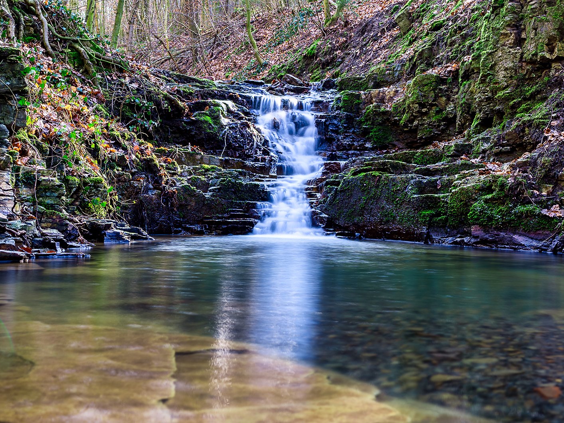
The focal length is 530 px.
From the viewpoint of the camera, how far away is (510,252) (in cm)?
917

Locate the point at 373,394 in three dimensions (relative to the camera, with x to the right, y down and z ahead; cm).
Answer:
(35, 70, 206)

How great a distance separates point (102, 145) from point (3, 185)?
4.06 m

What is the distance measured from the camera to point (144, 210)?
12901 millimetres

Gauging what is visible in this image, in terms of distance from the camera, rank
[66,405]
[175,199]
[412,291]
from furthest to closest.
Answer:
[175,199] > [412,291] > [66,405]

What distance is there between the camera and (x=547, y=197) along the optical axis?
953 centimetres

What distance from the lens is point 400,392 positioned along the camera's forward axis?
210 centimetres

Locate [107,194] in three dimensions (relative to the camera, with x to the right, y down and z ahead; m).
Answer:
(-3.59, -0.34, 10.73)

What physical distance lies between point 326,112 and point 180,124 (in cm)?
497

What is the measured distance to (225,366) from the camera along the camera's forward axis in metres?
2.33

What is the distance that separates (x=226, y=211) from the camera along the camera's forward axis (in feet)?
43.2

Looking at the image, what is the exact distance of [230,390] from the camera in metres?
2.03

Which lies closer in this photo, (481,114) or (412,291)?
(412,291)

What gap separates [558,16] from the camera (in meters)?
12.0

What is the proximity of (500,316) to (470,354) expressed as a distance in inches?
44.1

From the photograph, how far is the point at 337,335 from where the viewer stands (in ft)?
9.82

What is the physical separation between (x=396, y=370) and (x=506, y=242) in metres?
8.29

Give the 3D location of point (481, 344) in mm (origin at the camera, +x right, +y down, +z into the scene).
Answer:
(1037, 694, 2836)

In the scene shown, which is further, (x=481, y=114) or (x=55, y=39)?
(x=481, y=114)

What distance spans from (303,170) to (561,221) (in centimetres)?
735

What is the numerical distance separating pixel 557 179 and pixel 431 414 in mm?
9028

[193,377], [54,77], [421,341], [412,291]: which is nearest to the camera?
[193,377]

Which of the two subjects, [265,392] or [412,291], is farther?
[412,291]
